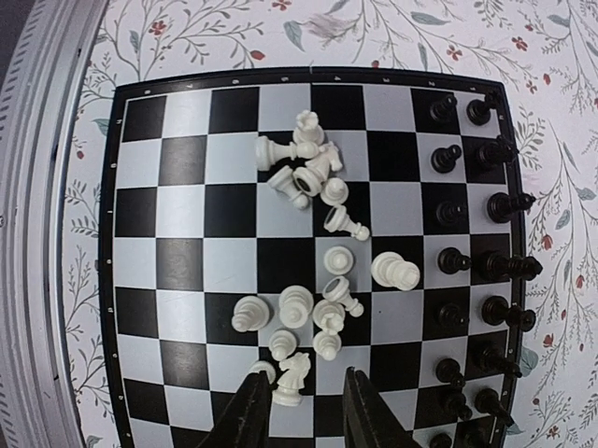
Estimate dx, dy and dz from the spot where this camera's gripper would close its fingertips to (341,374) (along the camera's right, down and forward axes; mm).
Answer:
(22, 37, 76)

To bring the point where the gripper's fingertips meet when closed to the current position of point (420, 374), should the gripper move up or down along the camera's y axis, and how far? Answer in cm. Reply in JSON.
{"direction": "down", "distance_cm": 4.0}

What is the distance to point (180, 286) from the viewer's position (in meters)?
0.176

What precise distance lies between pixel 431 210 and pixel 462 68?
123 mm

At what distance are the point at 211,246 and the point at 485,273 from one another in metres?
0.164

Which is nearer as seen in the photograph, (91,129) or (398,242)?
(398,242)

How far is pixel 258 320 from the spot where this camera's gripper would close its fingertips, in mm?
76

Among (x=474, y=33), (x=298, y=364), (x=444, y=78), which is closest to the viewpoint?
(x=298, y=364)

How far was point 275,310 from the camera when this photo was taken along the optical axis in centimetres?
17.4

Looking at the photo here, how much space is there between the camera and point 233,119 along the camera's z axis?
0.184 meters

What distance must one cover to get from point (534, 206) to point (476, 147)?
0.071 meters

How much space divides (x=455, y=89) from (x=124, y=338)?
27.2 centimetres

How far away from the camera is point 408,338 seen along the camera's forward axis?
170mm

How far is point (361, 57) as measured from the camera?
204mm

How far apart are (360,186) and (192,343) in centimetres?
13.5

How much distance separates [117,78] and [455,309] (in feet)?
0.953

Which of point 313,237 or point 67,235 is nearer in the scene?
point 313,237

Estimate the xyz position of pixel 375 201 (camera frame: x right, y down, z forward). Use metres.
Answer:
(0.042, -0.012, 0.178)

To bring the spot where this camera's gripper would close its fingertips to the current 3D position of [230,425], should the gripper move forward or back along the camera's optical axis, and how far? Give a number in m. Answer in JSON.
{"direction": "back", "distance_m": 0.030}

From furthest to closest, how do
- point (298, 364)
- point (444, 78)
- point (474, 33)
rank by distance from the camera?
1. point (474, 33)
2. point (444, 78)
3. point (298, 364)

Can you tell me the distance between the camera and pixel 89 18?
21.6 centimetres

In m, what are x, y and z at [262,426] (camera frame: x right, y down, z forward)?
(-0.010, 0.051, 0.068)

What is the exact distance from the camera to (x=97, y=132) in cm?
20.4

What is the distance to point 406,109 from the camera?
0.183 m

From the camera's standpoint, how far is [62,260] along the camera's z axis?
19.6cm

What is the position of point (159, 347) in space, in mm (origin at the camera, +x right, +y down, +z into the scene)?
(-87, 78, 173)
